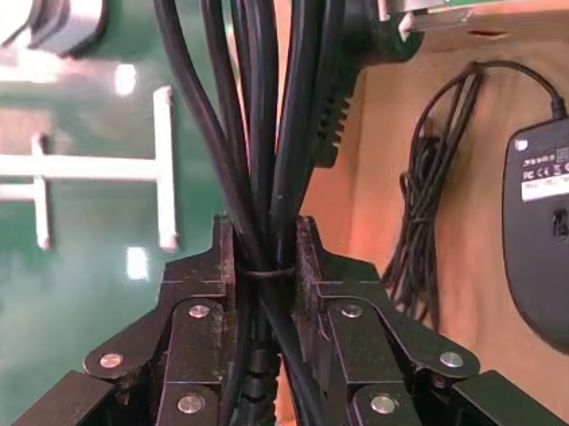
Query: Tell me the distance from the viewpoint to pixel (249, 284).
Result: 15.6 cm
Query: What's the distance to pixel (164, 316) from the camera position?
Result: 12.1 cm
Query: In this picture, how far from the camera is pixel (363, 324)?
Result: 12.0 cm
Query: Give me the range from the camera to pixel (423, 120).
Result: 32.6 cm
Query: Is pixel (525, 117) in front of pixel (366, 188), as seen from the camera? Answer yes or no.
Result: Yes
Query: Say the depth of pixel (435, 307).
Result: 32.9 cm
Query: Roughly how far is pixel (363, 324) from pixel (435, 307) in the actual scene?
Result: 22.1 cm
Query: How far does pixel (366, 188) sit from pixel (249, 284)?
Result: 21.1 cm
